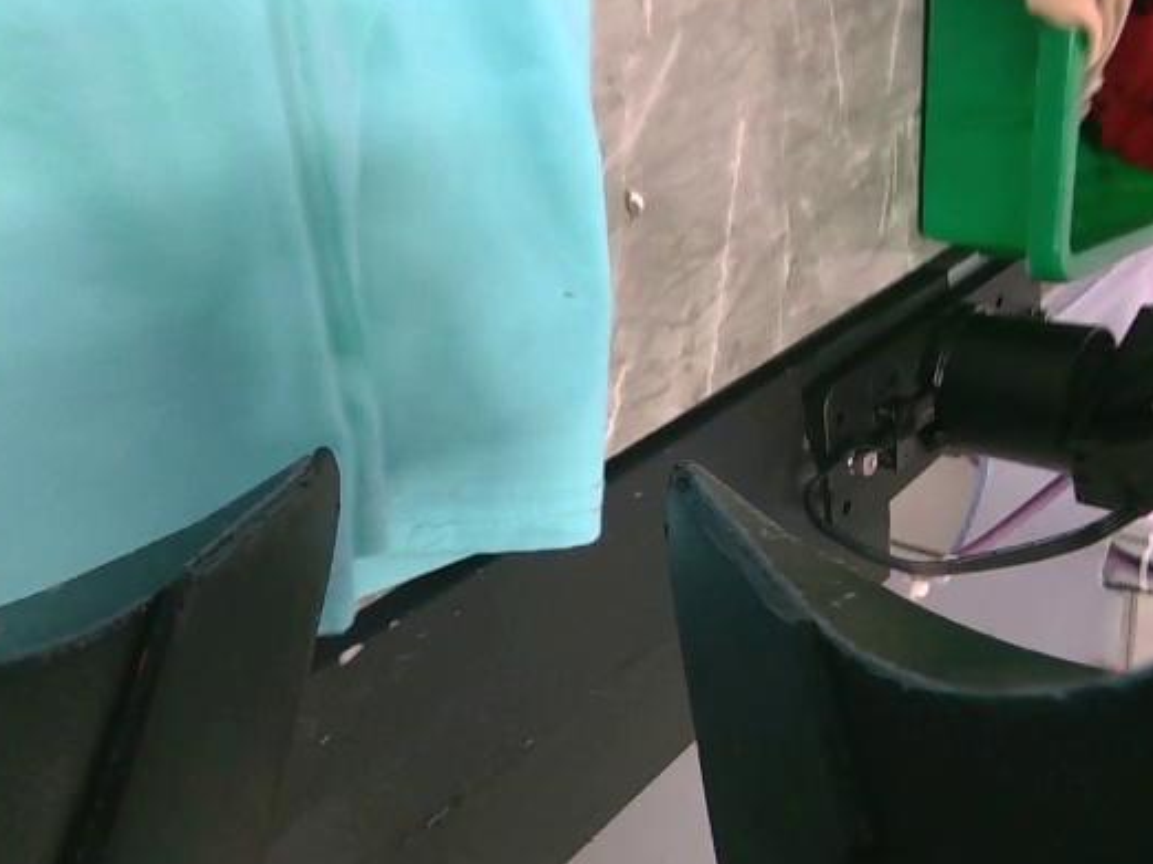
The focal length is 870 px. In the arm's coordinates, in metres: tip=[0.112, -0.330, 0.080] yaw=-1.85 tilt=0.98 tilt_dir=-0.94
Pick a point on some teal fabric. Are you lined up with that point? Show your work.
Teal fabric: at (215, 180)
Going straight down, the gripper lands at: (308, 411)
Offset right in the image ~ -0.020 m
Offset up in the image ~ 0.051 m
Image right, in the arm's axes = (cos(yaw), sin(yaw)) = (cos(-1.85), sin(-1.85)) = (-0.276, -0.961)
Image up, in the arm's axes = (-sin(yaw), cos(yaw)) = (0.961, -0.276)
Move = offset right * image right + offset up * image up = -0.020 * (-0.276, -0.961) + 0.051 * (0.961, -0.276) = (0.055, 0.005) m
Target = tip + move = (0.112, -0.330) + (0.055, 0.005) = (0.167, -0.325) m
Distance to move = sqrt(0.055**2 + 0.005**2) = 0.055 m
Lined up (within 0.02 m)? 0.055 >= 0.02, so no
